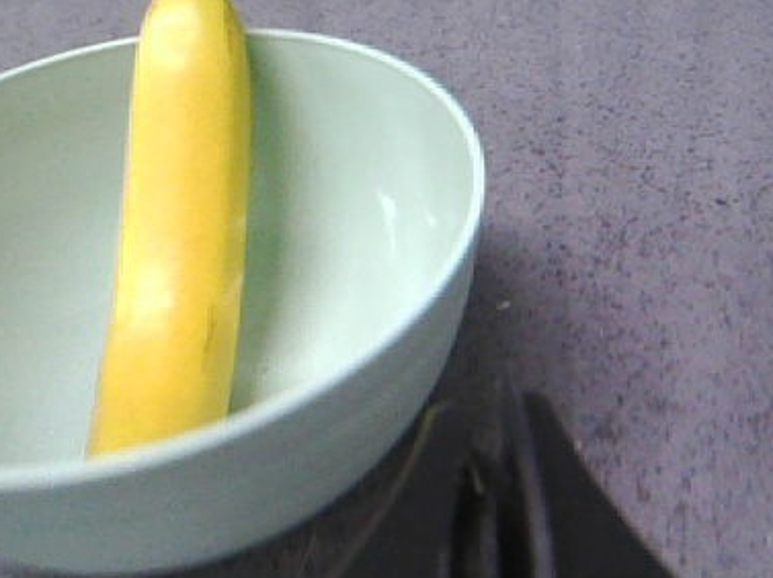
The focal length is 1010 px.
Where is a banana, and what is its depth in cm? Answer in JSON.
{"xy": [173, 337], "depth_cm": 30.9}
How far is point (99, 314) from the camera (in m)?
0.36
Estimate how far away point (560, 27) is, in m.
0.56
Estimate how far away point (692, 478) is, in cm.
31.8
